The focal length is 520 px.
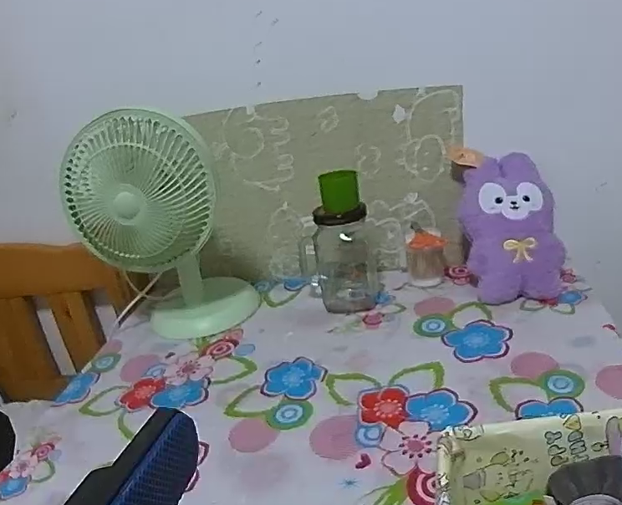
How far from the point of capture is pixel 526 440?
0.30m

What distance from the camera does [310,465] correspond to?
441 millimetres

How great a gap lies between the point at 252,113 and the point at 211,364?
383 mm

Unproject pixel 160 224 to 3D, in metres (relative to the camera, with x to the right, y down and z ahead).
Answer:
(-0.187, -0.035, 0.621)

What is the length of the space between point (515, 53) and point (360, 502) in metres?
0.64

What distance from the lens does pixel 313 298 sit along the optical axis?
2.534 feet

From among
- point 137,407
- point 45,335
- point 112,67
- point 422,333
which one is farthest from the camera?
point 45,335

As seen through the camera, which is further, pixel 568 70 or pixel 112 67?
pixel 112 67

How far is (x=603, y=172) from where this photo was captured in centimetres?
71.4

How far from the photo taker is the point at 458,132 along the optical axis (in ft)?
2.42

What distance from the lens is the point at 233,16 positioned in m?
0.73

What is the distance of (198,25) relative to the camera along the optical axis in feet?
2.43

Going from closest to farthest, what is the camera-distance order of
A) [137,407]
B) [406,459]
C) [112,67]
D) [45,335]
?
[406,459], [137,407], [112,67], [45,335]

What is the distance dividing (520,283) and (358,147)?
31.6 cm

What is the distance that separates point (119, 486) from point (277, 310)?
2.191 feet

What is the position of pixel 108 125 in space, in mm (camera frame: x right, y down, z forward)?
(-252, -152, 584)

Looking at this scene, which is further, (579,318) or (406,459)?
(579,318)

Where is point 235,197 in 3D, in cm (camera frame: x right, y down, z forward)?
(-12.5, -8.8, 83.3)

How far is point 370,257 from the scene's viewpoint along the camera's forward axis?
2.272ft

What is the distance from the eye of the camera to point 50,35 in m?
0.78

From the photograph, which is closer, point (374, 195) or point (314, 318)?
point (314, 318)

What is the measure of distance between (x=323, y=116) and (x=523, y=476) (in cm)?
59.5

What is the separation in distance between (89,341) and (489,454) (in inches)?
33.46
